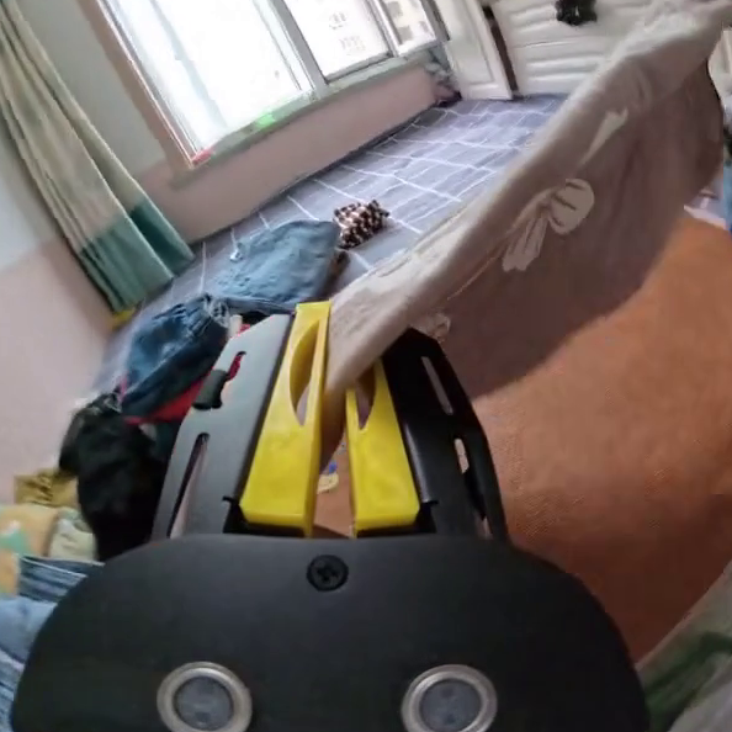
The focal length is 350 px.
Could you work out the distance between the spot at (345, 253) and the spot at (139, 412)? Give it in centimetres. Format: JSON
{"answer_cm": 104}
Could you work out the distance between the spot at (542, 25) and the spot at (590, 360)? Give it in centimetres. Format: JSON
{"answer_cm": 236}
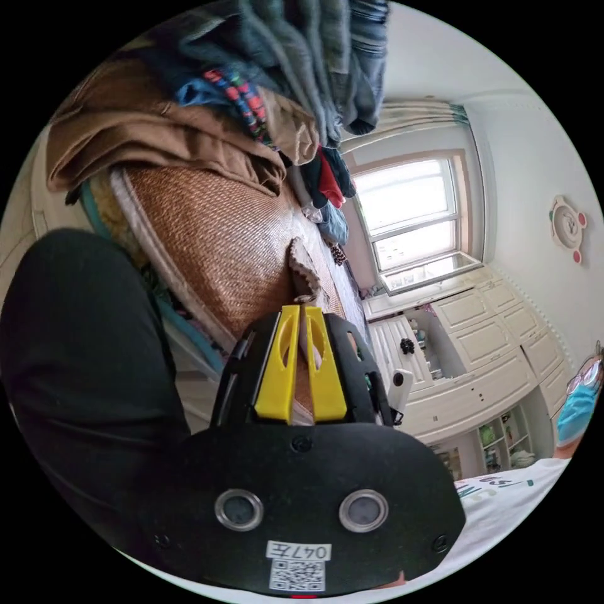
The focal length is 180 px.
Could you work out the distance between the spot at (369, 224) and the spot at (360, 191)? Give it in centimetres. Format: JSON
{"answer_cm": 79}
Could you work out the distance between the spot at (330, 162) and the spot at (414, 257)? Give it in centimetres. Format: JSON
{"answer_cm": 401}
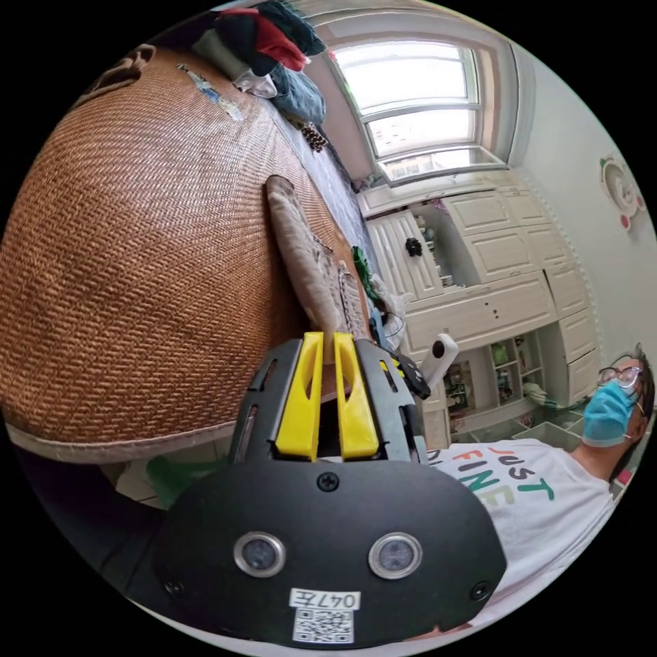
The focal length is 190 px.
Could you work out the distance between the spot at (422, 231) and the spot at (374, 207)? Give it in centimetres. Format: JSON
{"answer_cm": 85}
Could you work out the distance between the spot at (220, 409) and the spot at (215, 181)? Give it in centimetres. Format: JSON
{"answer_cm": 30}
